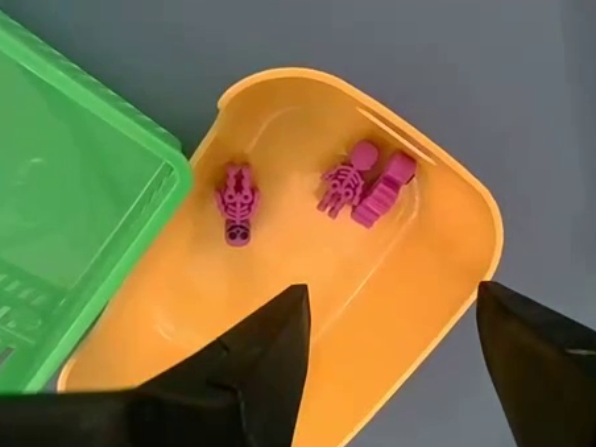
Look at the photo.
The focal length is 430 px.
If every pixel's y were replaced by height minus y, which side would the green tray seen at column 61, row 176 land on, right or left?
left
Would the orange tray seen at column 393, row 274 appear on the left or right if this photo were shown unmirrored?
right
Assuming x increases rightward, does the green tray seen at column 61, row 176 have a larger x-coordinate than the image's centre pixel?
no
